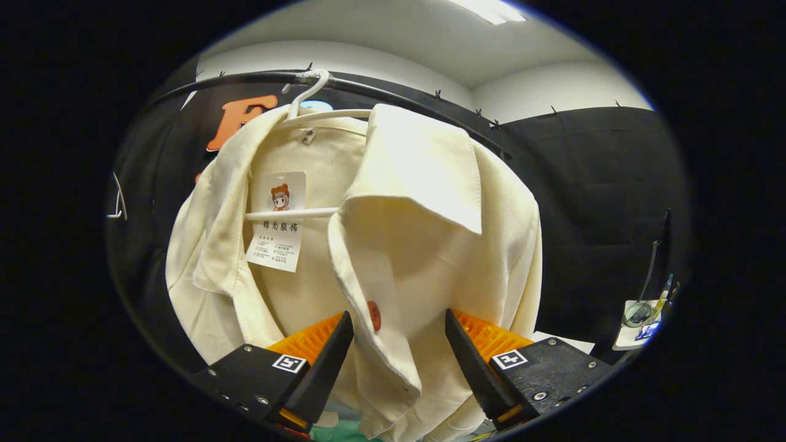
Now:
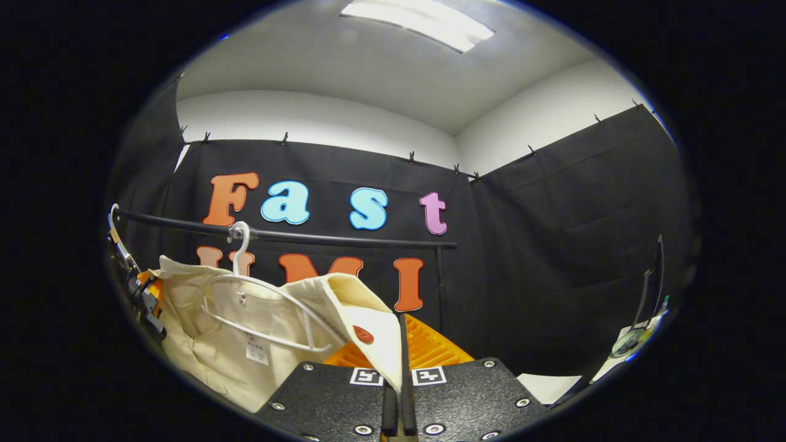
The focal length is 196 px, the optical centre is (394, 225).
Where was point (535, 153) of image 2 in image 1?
[557, 114]
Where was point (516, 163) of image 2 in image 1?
[538, 119]
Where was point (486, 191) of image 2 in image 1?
[506, 138]
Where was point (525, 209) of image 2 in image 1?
[545, 160]
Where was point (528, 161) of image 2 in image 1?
[550, 119]
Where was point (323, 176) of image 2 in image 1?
[350, 99]
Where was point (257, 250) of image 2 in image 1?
hidden
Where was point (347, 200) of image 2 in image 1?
hidden
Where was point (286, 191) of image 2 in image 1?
hidden
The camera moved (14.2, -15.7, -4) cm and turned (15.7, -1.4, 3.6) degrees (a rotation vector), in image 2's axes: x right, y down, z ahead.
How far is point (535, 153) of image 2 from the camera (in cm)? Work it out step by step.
Match in image 1: (557, 114)
Lens distortion: too large to triangulate
Depth ≈ 105.4 cm
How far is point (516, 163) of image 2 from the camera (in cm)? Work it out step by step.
Match in image 1: (538, 119)
Lens distortion: too large to triangulate
Depth ≈ 119.0 cm
